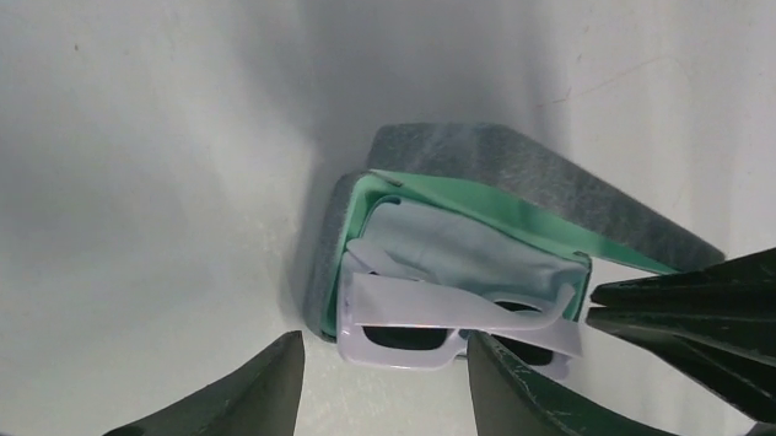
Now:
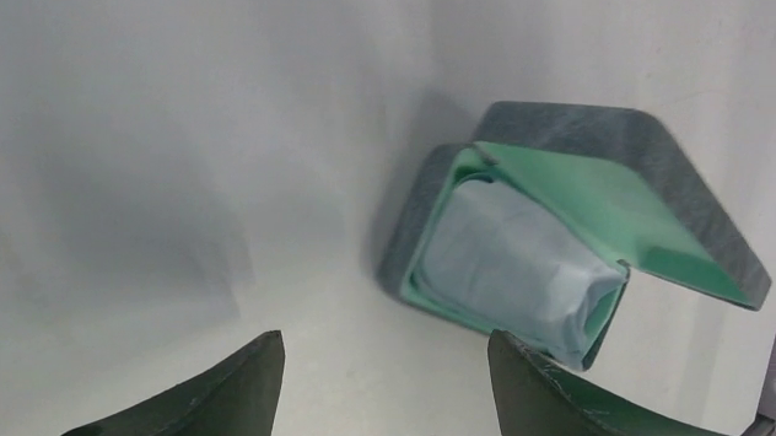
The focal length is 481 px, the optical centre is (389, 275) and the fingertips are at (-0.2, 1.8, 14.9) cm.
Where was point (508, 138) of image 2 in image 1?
[389, 164]
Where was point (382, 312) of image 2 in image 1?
[312, 348]
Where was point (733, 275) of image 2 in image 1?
[667, 261]
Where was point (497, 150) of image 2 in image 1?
[392, 174]
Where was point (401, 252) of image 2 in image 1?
[317, 288]
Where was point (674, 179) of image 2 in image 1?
[550, 185]
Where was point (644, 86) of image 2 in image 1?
[576, 69]
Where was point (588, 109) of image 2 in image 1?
[450, 127]
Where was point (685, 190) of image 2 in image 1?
[569, 192]
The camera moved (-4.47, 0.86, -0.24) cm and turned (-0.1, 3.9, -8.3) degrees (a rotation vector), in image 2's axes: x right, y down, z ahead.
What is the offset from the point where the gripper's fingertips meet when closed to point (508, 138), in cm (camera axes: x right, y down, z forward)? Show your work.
In image 1: (389, 164)
Lens distortion: small
Corrected for the turn = (389, 164) rotated by (0.1, -3.9, 8.3) degrees = (372, 162)
Shift in x = 372 − 508 = -136 px
Pixels from centre = 372 − 389 = -17 px
Depth = (focal length × move right − pixels from centre × move ahead) ÷ shift = (481 × (-4.47) − (-17) × (-0.24)) ÷ (-136) = (-2150.07 − 4.08) ÷ (-136) = -2154.15 ÷ (-136) = 15.8 cm
Right of the camera = (x − centre x) × depth ÷ focal length = (508 − 389) × 15.8 ÷ 481 = 3.9 cm
Down from the camera = (y − centre y) × depth ÷ focal length = (138 − 275) × 15.8 ÷ 481 = -4.5 cm
Offset = (right, down, depth) − fingertips = (3.9, -4.5, 15.8) − (-0.2, 1.8, 14.9) = (4.1, -6.3, 0.9) cm
Would the fingertips close on that exact spot? no
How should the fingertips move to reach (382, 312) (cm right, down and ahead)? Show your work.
In image 1: (312, 348)
Lens distortion: small
Corrected for the turn = (312, 348) rotated by (0.1, -3.9, 8.3) degrees = (268, 334)
Shift in x = 268 − 382 = -114 px
Pixels from centre = 268 − 389 = -121 px
Depth = (focal length × move right − pixels from centre × move ahead) ÷ shift = (481 × (-4.47) − (-121) × (-0.24)) ÷ (-114) = (-2150.07 − 29.04) ÷ (-114) = -2179.11 ÷ (-114) = 19.1 cm
Right of the camera = (x − centre x) × depth ÷ focal length = (382 − 389) × 19.1 ÷ 481 = -0.3 cm
Down from the camera = (y − centre y) × depth ÷ focal length = (312 − 275) × 19.1 ÷ 481 = 1.5 cm
Offset = (right, down, depth) − fingertips = (-0.3, 1.5, 19.1) − (-0.2, 1.8, 14.9) = (-0.1, -0.3, 4.2) cm
Would the fingertips close on that exact spot? no
